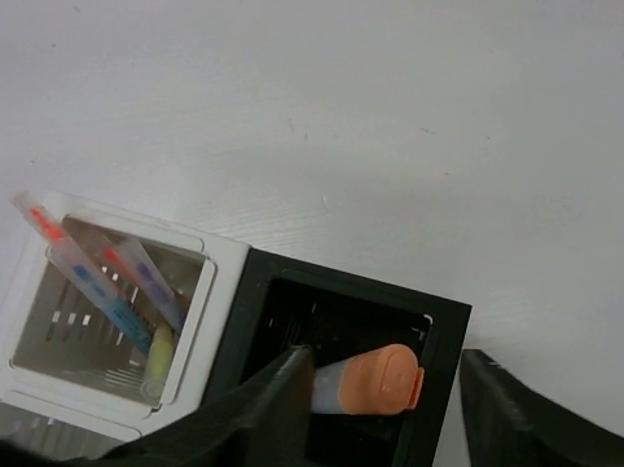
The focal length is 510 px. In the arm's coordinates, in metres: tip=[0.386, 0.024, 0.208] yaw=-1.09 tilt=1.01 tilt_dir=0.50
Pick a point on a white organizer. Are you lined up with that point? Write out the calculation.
White organizer: at (61, 374)
Where the gripper would land if lowered vertically: (391, 361)
Offset right in the image ≈ -0.160 m
Offset up in the image ≈ -0.004 m
Image right, in the arm's axes = (cos(yaw), sin(yaw)) = (cos(-1.09), sin(-1.09)) = (0.462, -0.887)
Image up, in the arm's axes = (-sin(yaw), cos(yaw)) = (0.887, 0.462)
Move = offset right × image right + offset up × image up = -0.160 × (0.462, -0.887) + (-0.004) × (0.887, 0.462) = (-0.077, 0.140) m
Target = tip + move = (0.386, 0.024) + (-0.077, 0.140) = (0.309, 0.164) m
Distance to move = √((-0.077)² + 0.140²) = 0.160 m
Lined up (within 0.02 m)? 0.160 ≥ 0.02, so no
